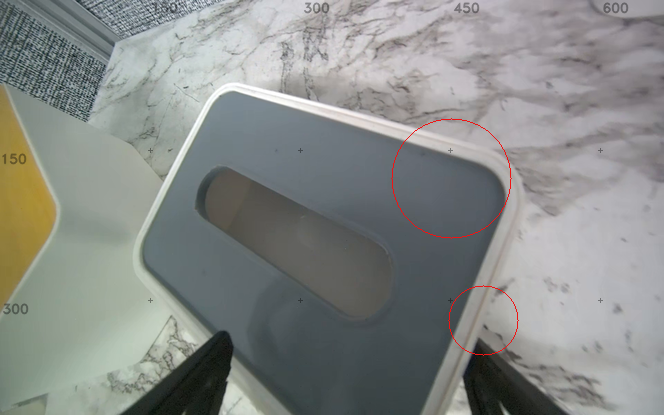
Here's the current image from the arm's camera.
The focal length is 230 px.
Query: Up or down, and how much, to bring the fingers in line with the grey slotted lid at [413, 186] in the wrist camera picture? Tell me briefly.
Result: 0.057 m up.
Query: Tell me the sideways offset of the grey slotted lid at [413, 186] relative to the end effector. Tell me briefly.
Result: Estimate: 0.028 m to the right.
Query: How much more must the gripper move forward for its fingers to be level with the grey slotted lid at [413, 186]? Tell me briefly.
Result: Still 0.019 m.
